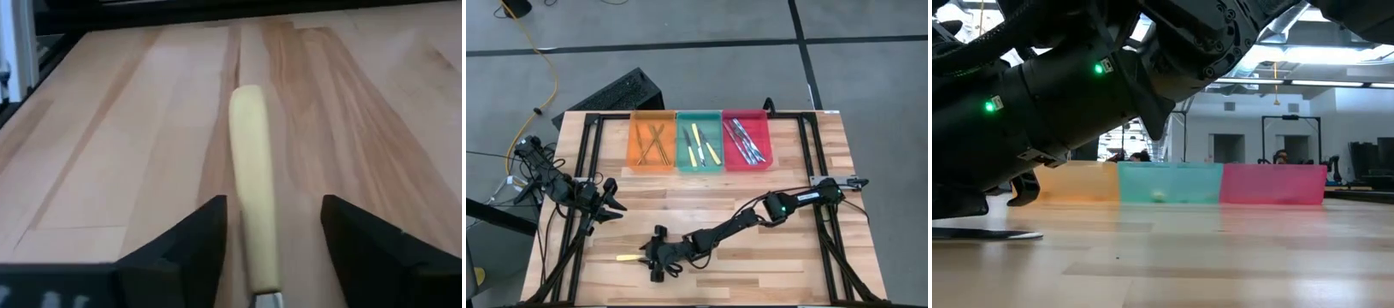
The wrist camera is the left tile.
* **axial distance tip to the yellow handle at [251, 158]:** 0.7 centimeters.
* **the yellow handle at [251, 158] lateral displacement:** 1.0 centimeters left.
